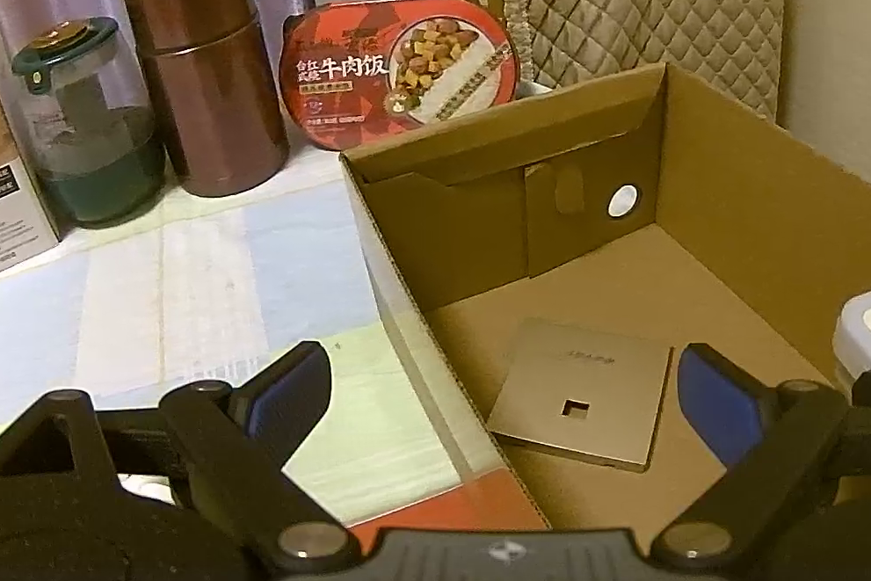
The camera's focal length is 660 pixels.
Can you estimate how wide the flat tan panel seen at (583, 395) actually is?
[A] 86 mm
[B] 169 mm
[C] 329 mm
[D] 44 mm
[A] 86 mm
